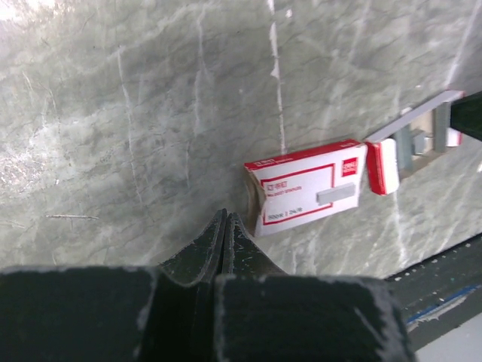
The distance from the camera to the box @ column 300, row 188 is 15 cm.
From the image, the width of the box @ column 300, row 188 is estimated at 4 cm.
